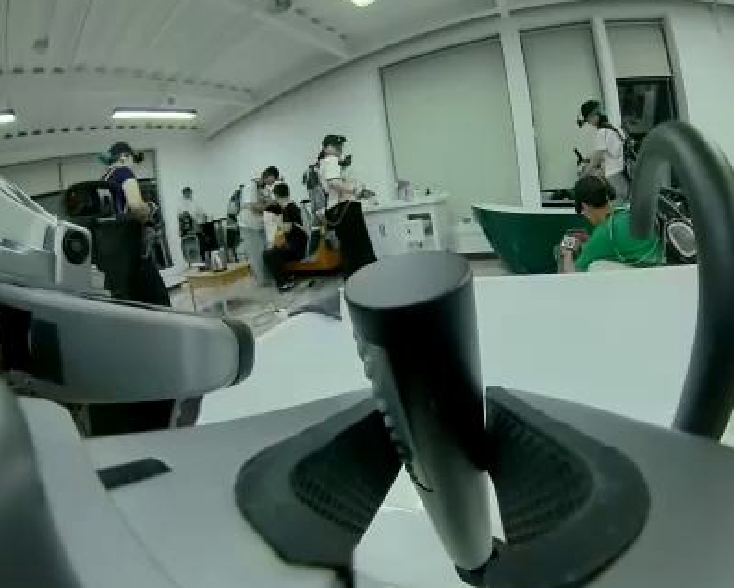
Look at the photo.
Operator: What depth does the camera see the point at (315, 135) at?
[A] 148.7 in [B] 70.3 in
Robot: A
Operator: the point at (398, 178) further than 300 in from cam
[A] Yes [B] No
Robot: B
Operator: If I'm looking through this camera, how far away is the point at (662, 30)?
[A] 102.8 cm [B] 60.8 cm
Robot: A
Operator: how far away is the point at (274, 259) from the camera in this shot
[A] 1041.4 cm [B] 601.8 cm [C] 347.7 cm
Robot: C
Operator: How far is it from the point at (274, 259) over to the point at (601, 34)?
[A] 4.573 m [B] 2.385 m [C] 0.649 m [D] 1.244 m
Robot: A
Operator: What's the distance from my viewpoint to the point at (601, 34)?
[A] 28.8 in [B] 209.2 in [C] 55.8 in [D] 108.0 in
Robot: C
